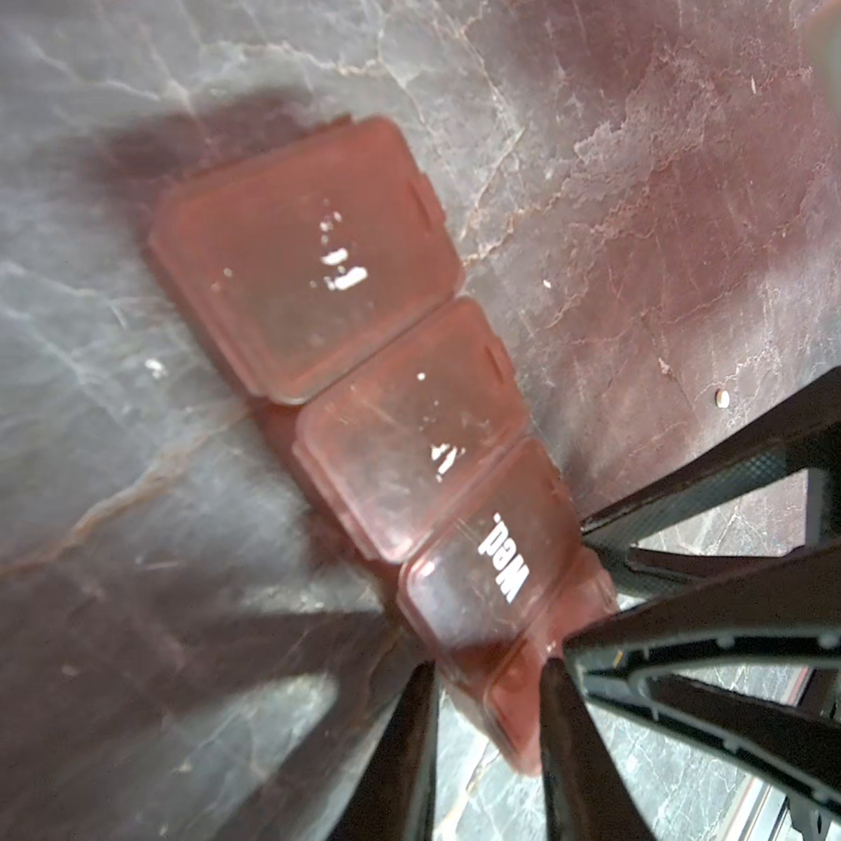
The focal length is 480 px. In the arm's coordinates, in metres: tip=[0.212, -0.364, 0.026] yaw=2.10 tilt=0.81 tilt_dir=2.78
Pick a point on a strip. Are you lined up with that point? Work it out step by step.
Strip: pixel (411, 428)
Spot straight below the gripper: (484, 691)
Offset right in the image ≈ -0.020 m
Offset up in the image ≈ 0.049 m
Image right, in the arm's axes = (cos(yaw), sin(yaw)) = (cos(2.10), sin(2.10)) = (-0.505, 0.863)
Image up, in the arm's axes = (-sin(yaw), cos(yaw)) = (-0.863, -0.505)
Move = offset right × image right + offset up × image up = -0.020 × (-0.505, 0.863) + 0.049 × (-0.863, -0.505) = (-0.032, -0.042) m
Target = tip + move = (0.212, -0.364) + (-0.032, -0.042) = (0.180, -0.406) m
Length of the move = √((-0.032)² + (-0.042)²) = 0.053 m
Lined up (within 0.02 m)? 0.053 ≥ 0.02, so no
